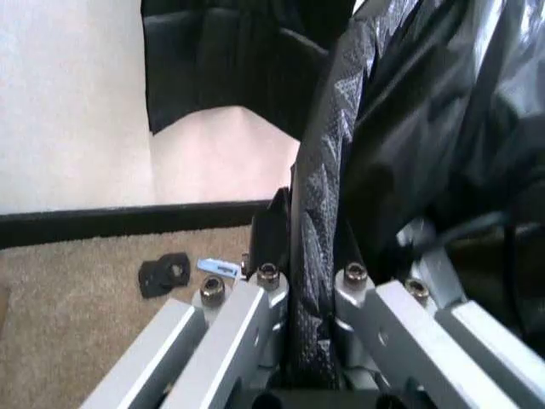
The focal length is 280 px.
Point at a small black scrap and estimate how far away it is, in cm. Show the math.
Position in the image: (165, 273)
Edges: (138, 280), (190, 269)
Size in the image = sqrt((190 - 138)^2 + (280 - 269)^2) = 53 px
True size: about 9.1 cm
Depth = focal length * true size / size in the image = 280 * 9.1 / 53 = 48.1 cm
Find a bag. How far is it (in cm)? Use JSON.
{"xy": [328, 231], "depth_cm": 9.1}
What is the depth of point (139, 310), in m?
0.455
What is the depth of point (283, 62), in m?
0.424
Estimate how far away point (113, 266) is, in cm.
48.3
